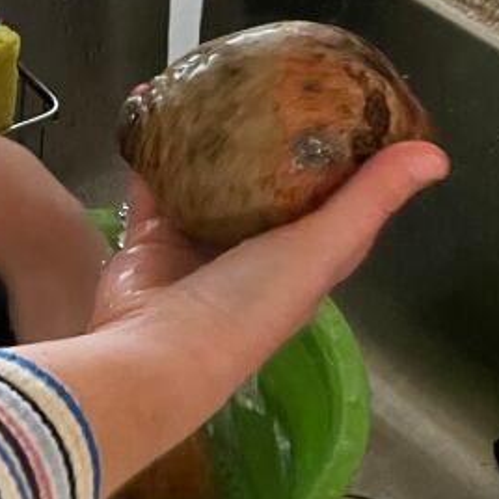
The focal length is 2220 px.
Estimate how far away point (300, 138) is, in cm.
80.5
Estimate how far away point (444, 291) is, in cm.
101.6
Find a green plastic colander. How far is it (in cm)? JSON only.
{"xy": [252, 453], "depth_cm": 95.5}
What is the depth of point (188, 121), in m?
0.824
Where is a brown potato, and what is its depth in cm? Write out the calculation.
Pixel: (263, 127)
Edge pixels: (136, 168), (403, 84)
Span in pixels = sqrt((403 - 136)^2 + (168 - 84)^2) = 280 px
True span: about 10.3 cm
Depth = focal length * true span / span in pixels = 2220 * 10.3 / 280 = 81.7 cm
